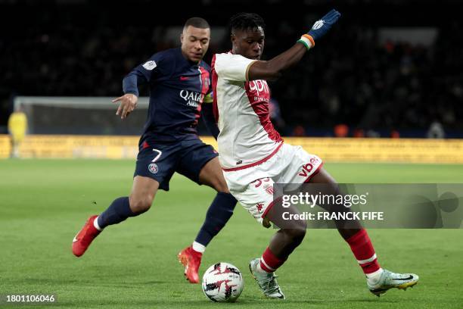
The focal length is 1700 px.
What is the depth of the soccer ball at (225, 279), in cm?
1184.4
